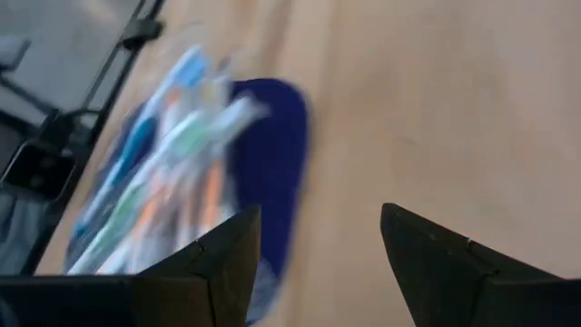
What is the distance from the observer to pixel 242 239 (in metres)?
0.078

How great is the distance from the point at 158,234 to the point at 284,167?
0.093 m

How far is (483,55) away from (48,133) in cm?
35.3

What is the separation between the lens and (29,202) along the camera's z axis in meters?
0.256

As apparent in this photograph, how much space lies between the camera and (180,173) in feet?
0.647

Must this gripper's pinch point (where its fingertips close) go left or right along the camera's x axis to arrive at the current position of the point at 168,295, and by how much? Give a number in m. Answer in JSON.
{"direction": "left", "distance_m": 0.029}

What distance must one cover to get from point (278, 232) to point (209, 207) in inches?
1.91

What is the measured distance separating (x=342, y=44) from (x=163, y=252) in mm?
204

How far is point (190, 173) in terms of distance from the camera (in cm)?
19.9

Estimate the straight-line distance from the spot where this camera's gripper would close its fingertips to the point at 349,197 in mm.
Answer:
76

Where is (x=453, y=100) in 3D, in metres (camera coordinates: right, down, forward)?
(0.103, -0.041, 0.185)

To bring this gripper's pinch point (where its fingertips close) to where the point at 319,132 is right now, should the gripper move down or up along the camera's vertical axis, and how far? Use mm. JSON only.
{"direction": "up", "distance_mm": 42}

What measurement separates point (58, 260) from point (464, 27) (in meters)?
0.364

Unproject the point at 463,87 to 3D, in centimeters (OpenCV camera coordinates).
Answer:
(11.0, -4.9, 18.6)

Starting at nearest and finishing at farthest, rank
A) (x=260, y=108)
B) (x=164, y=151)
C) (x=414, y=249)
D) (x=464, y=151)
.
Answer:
(x=414, y=249), (x=464, y=151), (x=164, y=151), (x=260, y=108)

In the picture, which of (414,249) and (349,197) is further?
(349,197)

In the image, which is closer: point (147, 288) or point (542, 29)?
point (147, 288)

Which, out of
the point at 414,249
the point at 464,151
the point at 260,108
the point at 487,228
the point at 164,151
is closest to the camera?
the point at 414,249

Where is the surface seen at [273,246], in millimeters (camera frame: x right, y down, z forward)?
(-11, 51, 181)

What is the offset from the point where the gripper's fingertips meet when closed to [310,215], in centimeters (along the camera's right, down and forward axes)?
(0.1, 1.3, 7.6)

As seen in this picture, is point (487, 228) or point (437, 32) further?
point (437, 32)

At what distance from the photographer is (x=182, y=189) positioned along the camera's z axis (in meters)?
0.197

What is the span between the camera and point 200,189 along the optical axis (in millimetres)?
198

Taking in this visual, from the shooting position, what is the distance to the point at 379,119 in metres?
0.197

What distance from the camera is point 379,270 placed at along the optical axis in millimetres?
158

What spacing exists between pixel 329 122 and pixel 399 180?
0.211ft

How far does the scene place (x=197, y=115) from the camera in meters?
0.189
